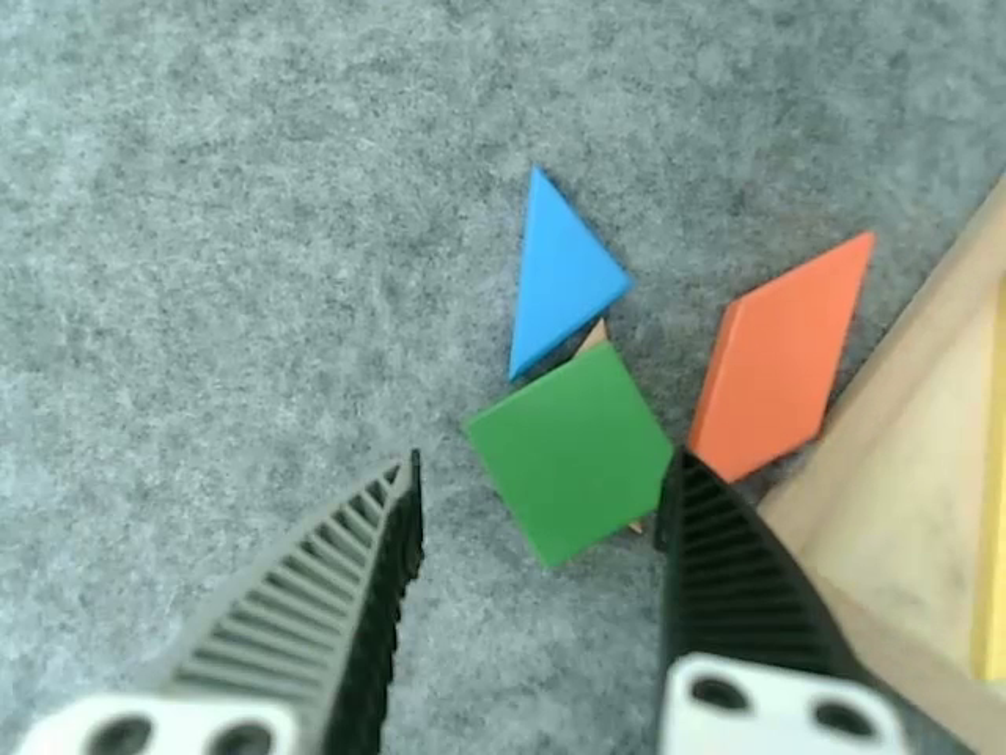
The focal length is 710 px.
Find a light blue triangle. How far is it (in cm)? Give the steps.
Location: (558, 290)
Edge pixels: (520, 273), (631, 285)
Size in pixels = √((631 - 520)² + (285 - 273)²) = 112 px
Physical size ≈ 2.2 cm
Distance from the camera = focal length × physical size / size in pixels = 710 × 2.2 / 112 = 13.9 cm
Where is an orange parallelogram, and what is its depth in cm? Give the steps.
Location: (778, 370)
Edge pixels: (741, 478), (802, 265)
Size in pixels = √((802 - 741)² + (478 - 265)²) = 222 px
Physical size ≈ 4.4 cm
Distance from the camera = focal length × physical size / size in pixels = 710 × 4.4 / 222 = 14.1 cm
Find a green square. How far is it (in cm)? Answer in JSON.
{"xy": [574, 449], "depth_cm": 13.4}
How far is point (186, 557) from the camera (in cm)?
14.5
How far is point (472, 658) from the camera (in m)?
0.148
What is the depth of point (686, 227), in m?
0.151
